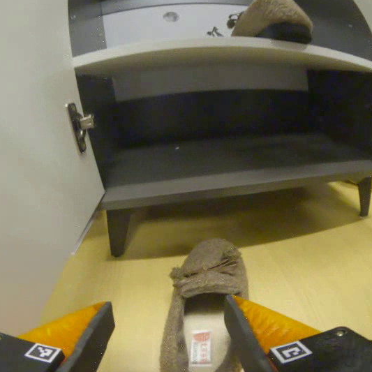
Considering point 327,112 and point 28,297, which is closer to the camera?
point 28,297

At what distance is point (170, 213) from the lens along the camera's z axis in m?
0.44

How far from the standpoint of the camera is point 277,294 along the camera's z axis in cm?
23.9

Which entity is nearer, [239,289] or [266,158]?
[239,289]

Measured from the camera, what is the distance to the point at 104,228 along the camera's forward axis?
0.41m

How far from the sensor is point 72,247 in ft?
0.56

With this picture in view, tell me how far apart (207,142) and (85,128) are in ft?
0.93

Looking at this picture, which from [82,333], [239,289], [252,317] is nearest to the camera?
[82,333]

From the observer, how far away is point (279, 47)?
196mm

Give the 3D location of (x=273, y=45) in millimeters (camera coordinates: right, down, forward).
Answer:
(106, -183, 195)

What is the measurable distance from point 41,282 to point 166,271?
0.662ft

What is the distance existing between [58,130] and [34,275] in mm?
139

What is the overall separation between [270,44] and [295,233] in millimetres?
326

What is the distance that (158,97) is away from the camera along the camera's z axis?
0.47 meters

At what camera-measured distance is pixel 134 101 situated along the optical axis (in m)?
0.47

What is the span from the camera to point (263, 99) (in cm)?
48.6

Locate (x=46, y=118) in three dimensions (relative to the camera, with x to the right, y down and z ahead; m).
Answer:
(-0.115, -0.066, 0.152)

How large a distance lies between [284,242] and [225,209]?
0.482ft

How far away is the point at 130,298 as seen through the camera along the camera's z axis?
9.87 inches

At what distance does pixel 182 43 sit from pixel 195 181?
0.19 metres

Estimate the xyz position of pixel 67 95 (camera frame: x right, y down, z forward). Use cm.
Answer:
(-11.8, -10.7, 18.6)

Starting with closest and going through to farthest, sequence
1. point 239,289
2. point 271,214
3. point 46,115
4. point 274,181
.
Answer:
point 46,115 < point 239,289 < point 274,181 < point 271,214

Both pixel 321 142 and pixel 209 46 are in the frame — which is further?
pixel 321 142
